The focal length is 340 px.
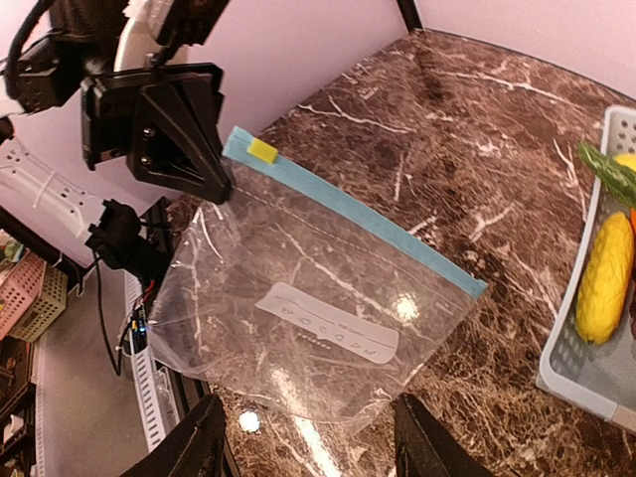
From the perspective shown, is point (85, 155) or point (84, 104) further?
point (85, 155)

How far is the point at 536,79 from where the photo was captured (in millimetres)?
413

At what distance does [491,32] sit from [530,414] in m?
0.650

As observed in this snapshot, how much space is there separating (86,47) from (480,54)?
60.7cm

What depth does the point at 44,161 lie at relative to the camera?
21.17 inches

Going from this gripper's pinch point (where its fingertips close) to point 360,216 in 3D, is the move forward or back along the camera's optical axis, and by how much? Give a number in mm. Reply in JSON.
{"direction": "forward", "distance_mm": 76}

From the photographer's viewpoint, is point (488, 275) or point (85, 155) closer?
point (85, 155)

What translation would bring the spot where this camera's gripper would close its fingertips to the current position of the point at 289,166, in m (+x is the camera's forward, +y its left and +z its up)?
(0.073, 0.010, 0.088)

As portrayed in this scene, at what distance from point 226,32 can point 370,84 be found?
0.977 ft

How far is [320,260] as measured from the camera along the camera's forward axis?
0.606 feet

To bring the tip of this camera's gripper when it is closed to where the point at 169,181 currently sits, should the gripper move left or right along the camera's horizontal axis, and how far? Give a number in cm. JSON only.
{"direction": "left", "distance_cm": 8.2}

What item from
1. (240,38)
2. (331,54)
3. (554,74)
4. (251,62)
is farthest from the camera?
(331,54)

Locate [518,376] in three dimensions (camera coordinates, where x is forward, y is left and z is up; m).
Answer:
(0.239, -0.181, -0.118)

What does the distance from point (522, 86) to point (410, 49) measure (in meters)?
0.278

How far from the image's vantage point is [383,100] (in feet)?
1.783

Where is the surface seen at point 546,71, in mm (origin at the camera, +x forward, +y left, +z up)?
(413, -385, 273)

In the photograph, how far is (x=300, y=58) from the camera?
0.657m

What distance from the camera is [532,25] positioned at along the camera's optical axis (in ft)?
1.369

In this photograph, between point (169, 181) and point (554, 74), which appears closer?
point (169, 181)

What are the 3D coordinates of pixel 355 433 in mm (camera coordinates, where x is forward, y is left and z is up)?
(276, -43, -178)

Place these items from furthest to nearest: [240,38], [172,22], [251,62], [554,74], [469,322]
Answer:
[251,62] > [240,38] > [554,74] > [469,322] > [172,22]

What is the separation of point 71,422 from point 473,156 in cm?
77.2

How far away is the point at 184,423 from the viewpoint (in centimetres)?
7.3

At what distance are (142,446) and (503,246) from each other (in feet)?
1.652

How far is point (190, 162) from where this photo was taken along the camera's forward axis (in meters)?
0.189

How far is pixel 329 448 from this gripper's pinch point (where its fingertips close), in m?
0.235

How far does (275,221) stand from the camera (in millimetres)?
176
